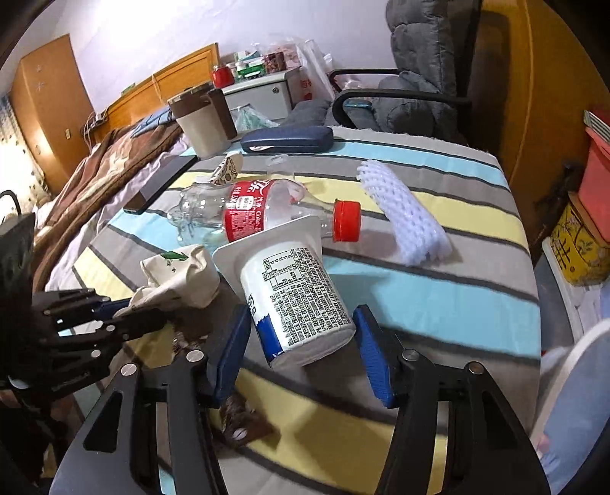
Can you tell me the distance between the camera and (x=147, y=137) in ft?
2.473

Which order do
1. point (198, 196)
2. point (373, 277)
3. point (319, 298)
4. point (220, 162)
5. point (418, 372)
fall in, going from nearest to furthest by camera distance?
point (418, 372), point (319, 298), point (373, 277), point (198, 196), point (220, 162)

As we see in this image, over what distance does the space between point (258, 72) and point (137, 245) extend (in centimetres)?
79.4

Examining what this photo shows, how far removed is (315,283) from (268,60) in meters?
0.949

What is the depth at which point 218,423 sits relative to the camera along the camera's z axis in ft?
0.361

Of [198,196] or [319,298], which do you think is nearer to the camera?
[319,298]

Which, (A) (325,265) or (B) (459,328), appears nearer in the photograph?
(B) (459,328)

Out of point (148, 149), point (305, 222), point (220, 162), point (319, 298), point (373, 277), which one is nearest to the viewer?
point (319, 298)

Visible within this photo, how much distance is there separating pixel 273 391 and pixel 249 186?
140 millimetres

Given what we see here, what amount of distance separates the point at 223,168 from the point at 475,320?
0.903ft

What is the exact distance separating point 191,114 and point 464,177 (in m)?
0.408

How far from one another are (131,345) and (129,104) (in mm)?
1769

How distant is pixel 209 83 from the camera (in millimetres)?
300

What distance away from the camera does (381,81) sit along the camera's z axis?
55.3 cm

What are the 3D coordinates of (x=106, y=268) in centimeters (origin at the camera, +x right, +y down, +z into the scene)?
(-26.1, 2.2, 23.8)

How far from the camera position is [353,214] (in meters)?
0.155

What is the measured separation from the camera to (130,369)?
0.060 metres

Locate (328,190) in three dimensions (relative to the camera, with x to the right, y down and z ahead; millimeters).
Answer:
(31, -65, 240)

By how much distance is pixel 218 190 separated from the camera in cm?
17.7

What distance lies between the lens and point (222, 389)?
67 mm

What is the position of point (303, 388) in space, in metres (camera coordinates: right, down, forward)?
(0.003, 0.080, 0.121)

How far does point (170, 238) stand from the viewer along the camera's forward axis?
0.802 feet

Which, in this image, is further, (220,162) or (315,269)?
(220,162)
